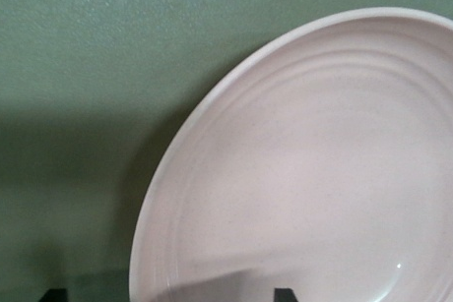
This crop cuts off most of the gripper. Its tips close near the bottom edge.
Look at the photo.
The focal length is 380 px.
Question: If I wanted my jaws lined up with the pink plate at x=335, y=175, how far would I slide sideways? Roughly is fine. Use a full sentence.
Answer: With respect to the gripper tips, the lateral displacement of the pink plate at x=335, y=175 is 7 cm to the right.

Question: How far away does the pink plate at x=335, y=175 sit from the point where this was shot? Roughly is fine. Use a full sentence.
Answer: As far as I can tell, the pink plate at x=335, y=175 is 17 cm from the camera.

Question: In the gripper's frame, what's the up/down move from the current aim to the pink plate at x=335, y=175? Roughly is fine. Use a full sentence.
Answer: In the eye-in-hand camera, the up/down gap between the gripper's aim and the pink plate at x=335, y=175 is 5 cm up.

